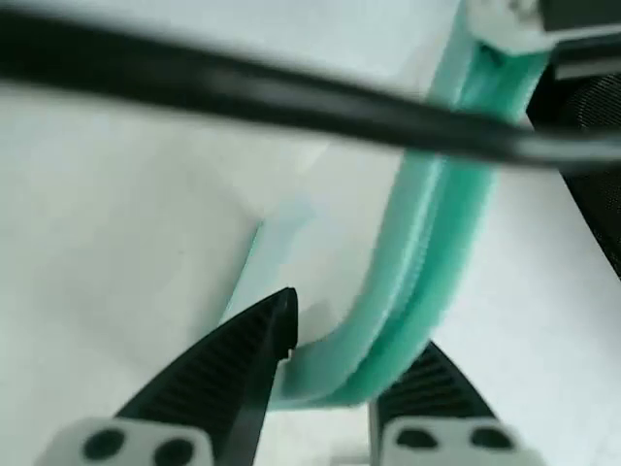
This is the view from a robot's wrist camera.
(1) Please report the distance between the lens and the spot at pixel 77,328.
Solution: Approx. 24.6 cm
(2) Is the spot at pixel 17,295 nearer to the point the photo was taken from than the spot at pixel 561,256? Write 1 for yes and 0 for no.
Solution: 1
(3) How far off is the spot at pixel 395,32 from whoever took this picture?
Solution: Approx. 39.3 cm
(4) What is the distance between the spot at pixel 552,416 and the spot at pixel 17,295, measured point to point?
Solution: Approx. 38.6 cm
